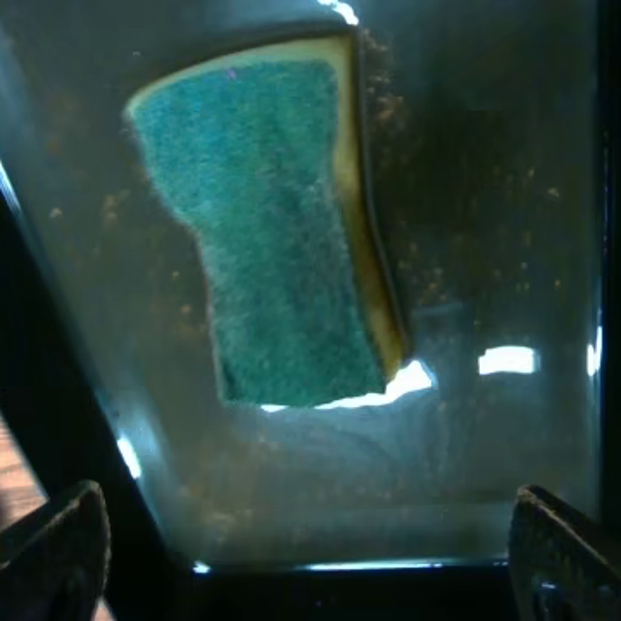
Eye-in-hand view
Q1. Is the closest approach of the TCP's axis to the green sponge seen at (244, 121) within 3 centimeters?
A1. No.

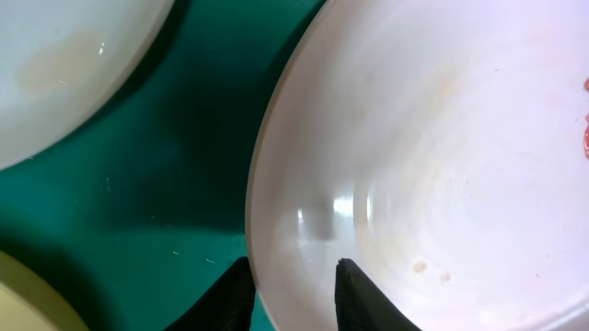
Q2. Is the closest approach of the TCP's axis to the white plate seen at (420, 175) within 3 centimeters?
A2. No.

